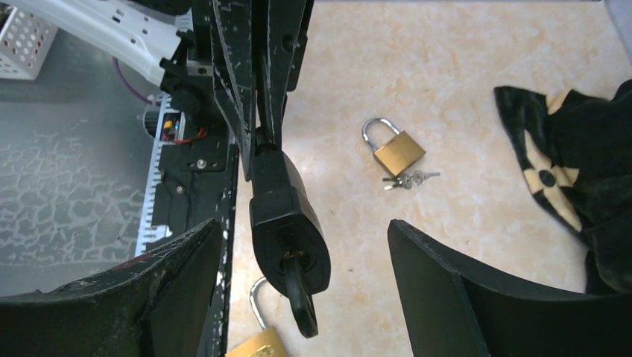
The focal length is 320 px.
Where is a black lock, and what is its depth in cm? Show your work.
Position in the image: (288, 242)
Edge pixels: (255, 254), (321, 233)
Size in pixels = √((321 - 255)² + (254 - 233)²) = 69 px
Physical size ≈ 2.8 cm
Distance from the camera = focal length × physical size / size in pixels = 320 × 2.8 / 69 = 13.0 cm
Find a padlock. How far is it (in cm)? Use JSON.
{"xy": [400, 152], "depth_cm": 49.5}
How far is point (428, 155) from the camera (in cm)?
51.3
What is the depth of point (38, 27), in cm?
53.8
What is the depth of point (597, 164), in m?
0.409
